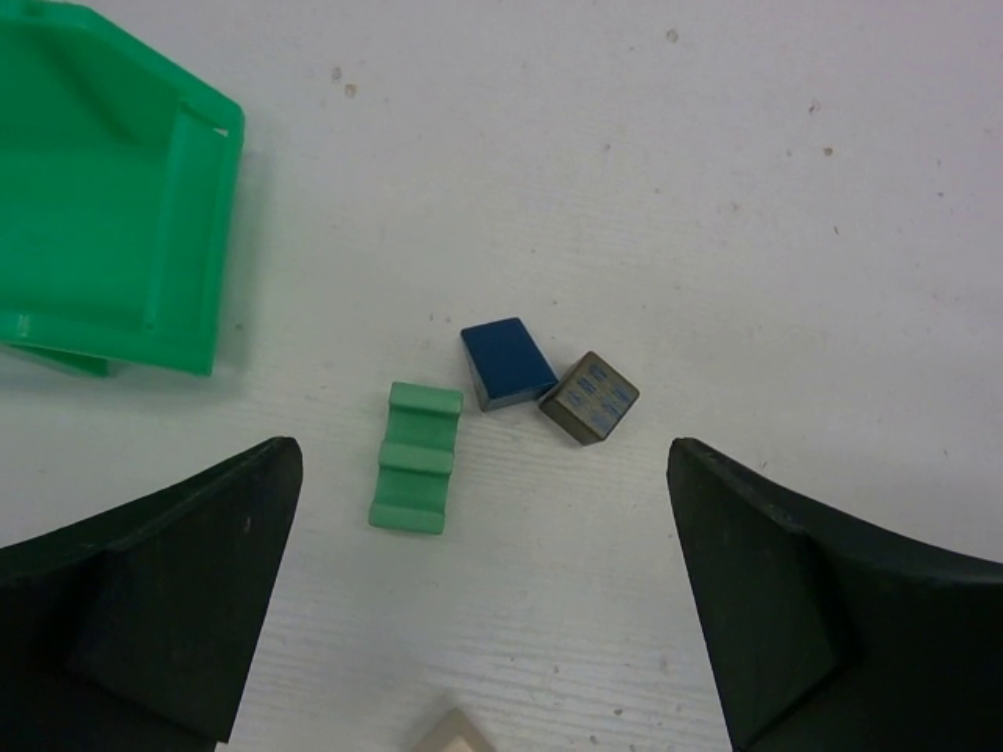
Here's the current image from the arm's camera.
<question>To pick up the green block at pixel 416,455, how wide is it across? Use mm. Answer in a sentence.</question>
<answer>Measured across, the green block at pixel 416,455 comes to 29 millimetres.</answer>
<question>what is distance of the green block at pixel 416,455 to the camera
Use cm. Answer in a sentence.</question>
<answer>The camera sees the green block at pixel 416,455 at a depth of 24.9 centimetres.</answer>
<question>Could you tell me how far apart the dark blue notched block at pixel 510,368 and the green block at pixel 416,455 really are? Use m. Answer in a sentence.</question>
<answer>The green block at pixel 416,455 lies at a distance from the dark blue notched block at pixel 510,368 of about 0.054 metres.</answer>
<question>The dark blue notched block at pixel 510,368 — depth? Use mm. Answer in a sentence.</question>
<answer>The distance between the lens and the dark blue notched block at pixel 510,368 is 261 millimetres.</answer>
